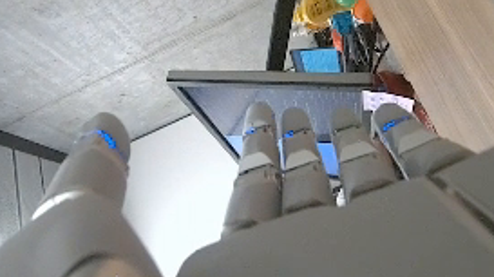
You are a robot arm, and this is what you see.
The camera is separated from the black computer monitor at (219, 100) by 0.808 metres.
